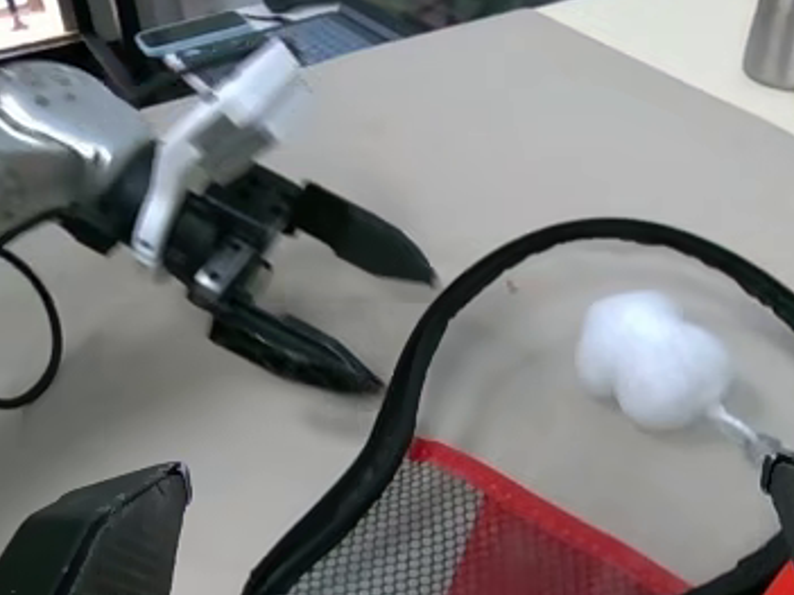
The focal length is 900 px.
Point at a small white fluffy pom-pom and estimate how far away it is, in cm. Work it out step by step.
Location: (652, 360)
Edge pixels: (587, 316), (718, 406)
Size in pixels = √((718 - 587)² + (406 - 316)²) = 159 px
Physical size ≈ 6.4 cm
Depth = focal length · physical size / size in pixels = 900 · 6.4 / 159 = 36.2 cm
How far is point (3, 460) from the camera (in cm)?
38.2
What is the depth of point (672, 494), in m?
0.338
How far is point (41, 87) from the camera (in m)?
0.352
